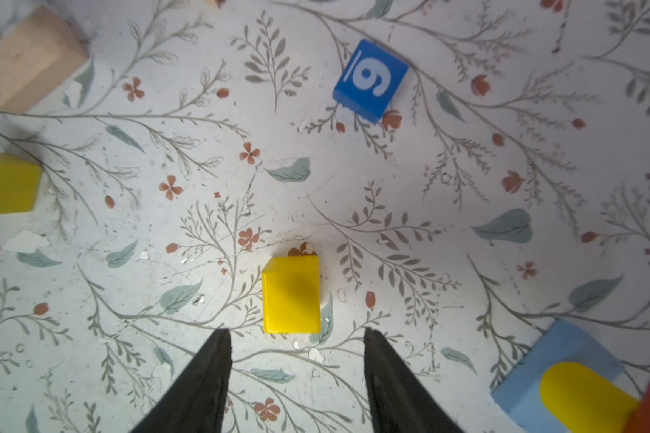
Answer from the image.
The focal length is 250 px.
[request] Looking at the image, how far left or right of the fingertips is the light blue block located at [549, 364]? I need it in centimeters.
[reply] 14.0 to the right
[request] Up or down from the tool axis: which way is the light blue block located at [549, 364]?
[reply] down
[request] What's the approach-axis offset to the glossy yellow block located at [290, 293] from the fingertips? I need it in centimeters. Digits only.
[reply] 3.4
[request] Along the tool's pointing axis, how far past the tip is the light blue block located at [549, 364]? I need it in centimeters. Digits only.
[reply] 2.3
